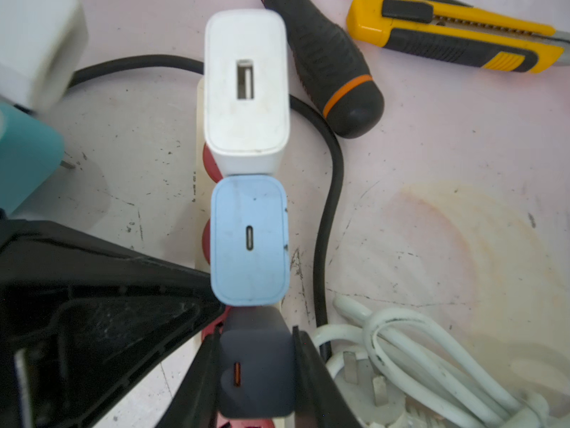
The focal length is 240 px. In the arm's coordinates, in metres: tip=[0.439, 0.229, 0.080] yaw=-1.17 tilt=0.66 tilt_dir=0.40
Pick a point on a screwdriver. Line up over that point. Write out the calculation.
Screwdriver: at (329, 70)
Spot straight below the gripper: (254, 346)
Gap right in the picture ≈ 0.044 m
Gap up in the picture ≈ 0.134 m
Picture right, in the arm's axes = (cos(yaw), sin(yaw)) = (cos(-1.17), sin(-1.17)) = (0.390, -0.921)
Picture up, in the arm's axes = (-sin(yaw), cos(yaw)) = (0.921, 0.390)
Move = gap right × picture right + gap up × picture up = 0.044 × (0.390, -0.921) + 0.134 × (0.921, 0.390) = (0.141, 0.012) m
Goal = tip + move = (0.439, 0.229) + (0.141, 0.012) = (0.580, 0.241) m
Length of the move = √(0.141² + 0.012²) = 0.142 m
Lined up before the move (within 0.02 m)? 0.142 ≥ 0.02, so no
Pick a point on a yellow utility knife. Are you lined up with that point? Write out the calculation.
Yellow utility knife: at (461, 36)
Spot straight below the gripper: (254, 346)
Gap right in the picture ≈ 0.134 m
Gap up in the picture ≈ 0.166 m
Picture right, in the arm's axes = (cos(yaw), sin(yaw)) = (cos(-1.17), sin(-1.17)) = (0.390, -0.921)
Picture up, in the arm's axes = (-sin(yaw), cos(yaw)) = (0.921, 0.390)
Move = gap right × picture right + gap up × picture up = 0.134 × (0.390, -0.921) + 0.166 × (0.921, 0.390) = (0.205, -0.059) m
Goal = tip + move = (0.439, 0.229) + (0.205, -0.059) = (0.644, 0.170) m
Length of the move = √(0.205² + (-0.059)²) = 0.213 m
Lined up (within 0.02 m)? 0.213 ≥ 0.02, so no
